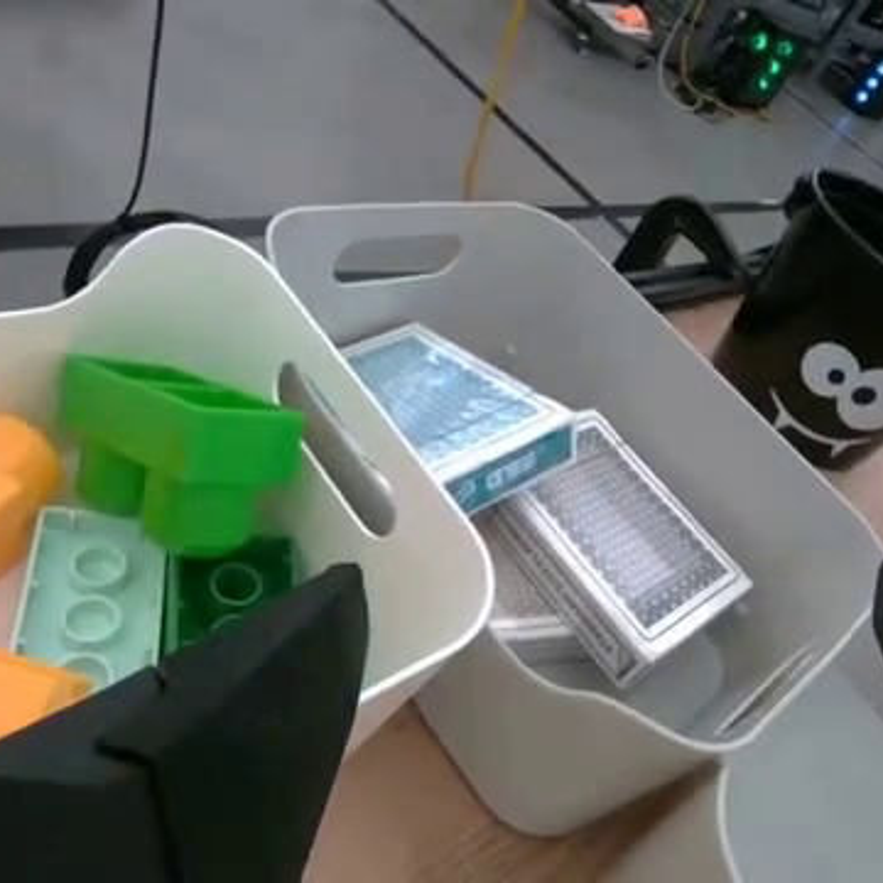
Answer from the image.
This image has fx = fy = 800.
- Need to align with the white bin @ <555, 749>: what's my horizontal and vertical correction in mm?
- left: 7 mm and down: 81 mm
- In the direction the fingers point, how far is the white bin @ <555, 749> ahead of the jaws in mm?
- roughly 62 mm
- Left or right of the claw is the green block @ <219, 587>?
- left
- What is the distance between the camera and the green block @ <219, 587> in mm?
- roughly 209 mm
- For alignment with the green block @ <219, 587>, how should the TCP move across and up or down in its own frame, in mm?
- left: 96 mm and down: 50 mm
